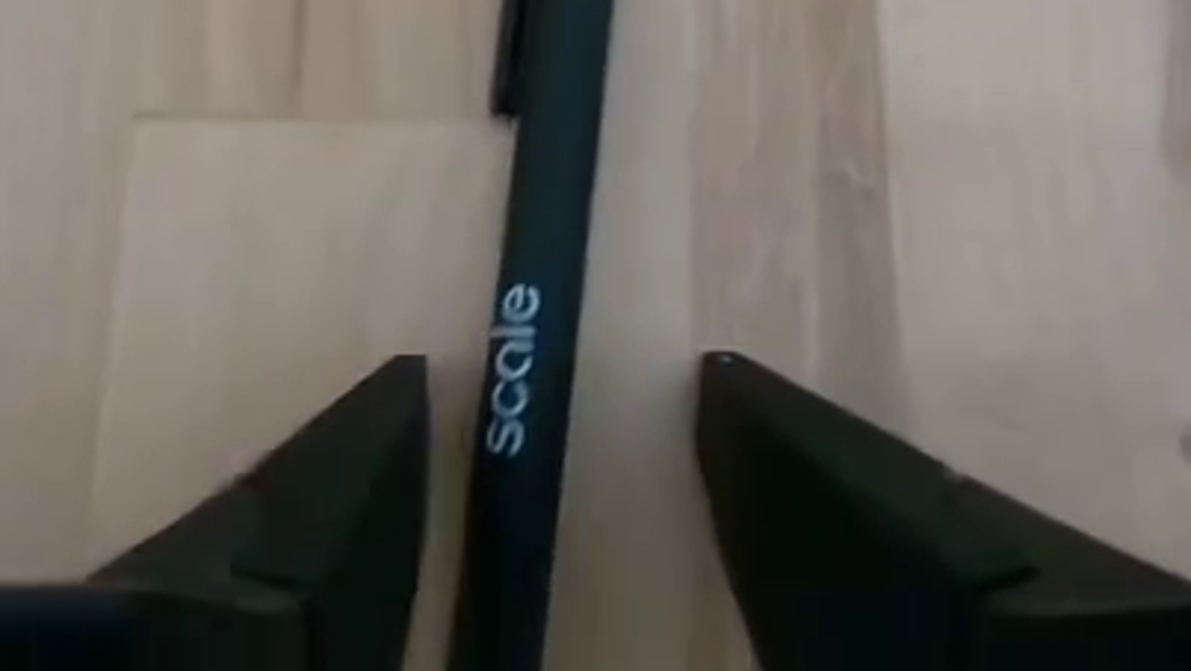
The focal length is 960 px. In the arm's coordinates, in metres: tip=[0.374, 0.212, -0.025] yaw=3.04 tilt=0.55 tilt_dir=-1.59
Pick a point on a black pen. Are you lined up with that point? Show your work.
Black pen: at (539, 255)
Where the gripper would land: (559, 389)
Gap right in the image: about -0.003 m
Gap up in the image: about 0.012 m
Image right, in the arm's axes = (cos(yaw), sin(yaw)) = (cos(3.04), sin(3.04)) = (-0.995, 0.101)
Image up, in the arm's axes = (-sin(yaw), cos(yaw)) = (-0.101, -0.995)
Move = gap right * image right + gap up * image up = -0.003 * (-0.995, 0.101) + 0.012 * (-0.101, -0.995) = (0.002, -0.012) m
Target = tip + move = (0.374, 0.212) + (0.002, -0.012) = (0.376, 0.200) m
Length of the move = sqrt(0.002^2 + (-0.012)^2) = 0.012 m
Lined up (within 0.02 m)? 0.012 < 0.02, so yes
